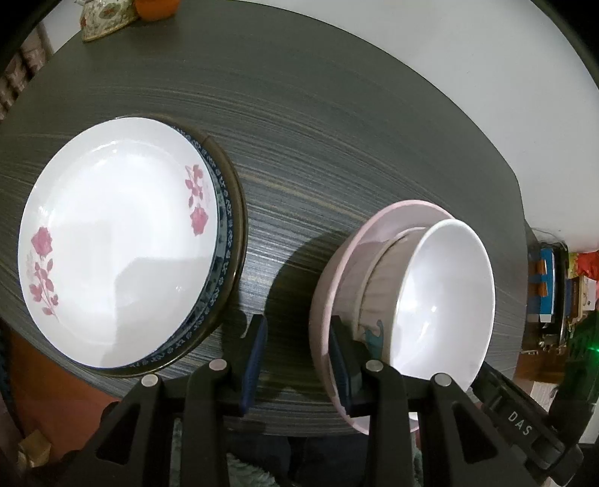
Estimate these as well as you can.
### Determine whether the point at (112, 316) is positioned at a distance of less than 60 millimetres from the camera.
No

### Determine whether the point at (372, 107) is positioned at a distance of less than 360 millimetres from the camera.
Yes

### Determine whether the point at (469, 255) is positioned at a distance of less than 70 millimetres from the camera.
No

